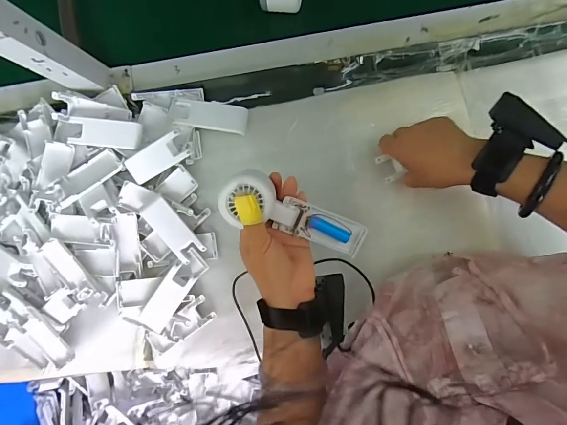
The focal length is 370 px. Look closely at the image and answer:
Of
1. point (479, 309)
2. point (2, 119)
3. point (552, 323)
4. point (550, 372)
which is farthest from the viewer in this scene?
point (2, 119)

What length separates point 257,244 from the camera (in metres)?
0.368

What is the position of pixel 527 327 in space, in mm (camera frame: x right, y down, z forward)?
(163, 76, 247)

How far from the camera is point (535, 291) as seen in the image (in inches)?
10.73

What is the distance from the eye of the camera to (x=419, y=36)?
516mm

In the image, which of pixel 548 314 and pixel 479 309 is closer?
pixel 548 314

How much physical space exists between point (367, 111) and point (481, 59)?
0.166 metres

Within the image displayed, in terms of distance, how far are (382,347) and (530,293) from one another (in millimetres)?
116

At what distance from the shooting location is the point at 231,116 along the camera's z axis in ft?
1.719

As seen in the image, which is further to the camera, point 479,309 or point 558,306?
point 479,309

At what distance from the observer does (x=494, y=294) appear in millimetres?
284

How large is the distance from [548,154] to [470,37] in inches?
9.36

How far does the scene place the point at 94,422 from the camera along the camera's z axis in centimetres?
68.4

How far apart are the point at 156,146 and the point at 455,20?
442mm

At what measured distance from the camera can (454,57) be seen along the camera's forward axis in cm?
51.0

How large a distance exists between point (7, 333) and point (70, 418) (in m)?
0.251

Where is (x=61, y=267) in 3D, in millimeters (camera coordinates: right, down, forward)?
(-314, 78, 523)

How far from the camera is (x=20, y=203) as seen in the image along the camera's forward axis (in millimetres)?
534

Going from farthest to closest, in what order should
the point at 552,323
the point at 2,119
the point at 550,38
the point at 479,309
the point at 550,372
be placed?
the point at 2,119 > the point at 550,38 > the point at 479,309 > the point at 552,323 > the point at 550,372

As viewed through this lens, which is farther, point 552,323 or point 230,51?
point 230,51

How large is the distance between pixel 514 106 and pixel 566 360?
25.0 cm

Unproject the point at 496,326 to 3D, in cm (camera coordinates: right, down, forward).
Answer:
(15.6, 8.3, 27.0)

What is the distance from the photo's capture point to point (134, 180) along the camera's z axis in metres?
0.533
